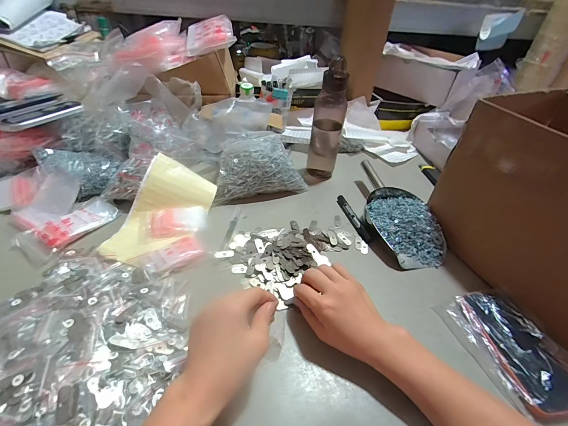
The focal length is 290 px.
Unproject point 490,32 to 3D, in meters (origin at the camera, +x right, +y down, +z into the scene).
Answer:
(0.650, -0.567, 0.904)

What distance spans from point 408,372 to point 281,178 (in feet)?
1.29

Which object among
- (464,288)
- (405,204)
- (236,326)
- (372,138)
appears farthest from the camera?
(372,138)

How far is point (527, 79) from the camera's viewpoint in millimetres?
975

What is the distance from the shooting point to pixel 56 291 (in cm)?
38.3

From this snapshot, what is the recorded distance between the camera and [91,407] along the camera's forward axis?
29.4 cm

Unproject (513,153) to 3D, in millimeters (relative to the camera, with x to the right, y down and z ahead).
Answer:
(324, -84, 406)

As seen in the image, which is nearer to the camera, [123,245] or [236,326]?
[236,326]

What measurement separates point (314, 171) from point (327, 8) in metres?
0.52

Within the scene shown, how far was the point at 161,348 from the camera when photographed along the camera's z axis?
34.8 centimetres

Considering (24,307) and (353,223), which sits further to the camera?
(353,223)

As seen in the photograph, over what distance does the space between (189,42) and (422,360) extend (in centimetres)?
76.2

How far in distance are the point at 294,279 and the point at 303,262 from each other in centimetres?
3.6

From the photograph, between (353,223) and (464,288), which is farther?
(353,223)

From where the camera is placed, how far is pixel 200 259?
464 millimetres

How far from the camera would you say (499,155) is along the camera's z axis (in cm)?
42.3

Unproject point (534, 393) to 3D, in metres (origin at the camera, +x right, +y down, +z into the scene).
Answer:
(0.288, 0.208, 0.331)

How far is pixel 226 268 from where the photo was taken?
456mm

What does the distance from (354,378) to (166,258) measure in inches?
12.25

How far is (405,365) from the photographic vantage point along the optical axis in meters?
0.31

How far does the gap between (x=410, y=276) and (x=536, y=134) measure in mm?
261

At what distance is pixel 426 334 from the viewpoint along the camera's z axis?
404mm

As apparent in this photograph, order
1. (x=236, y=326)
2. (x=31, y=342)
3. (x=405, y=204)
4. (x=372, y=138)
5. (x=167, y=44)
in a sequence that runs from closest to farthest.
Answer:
(x=236, y=326), (x=31, y=342), (x=405, y=204), (x=167, y=44), (x=372, y=138)
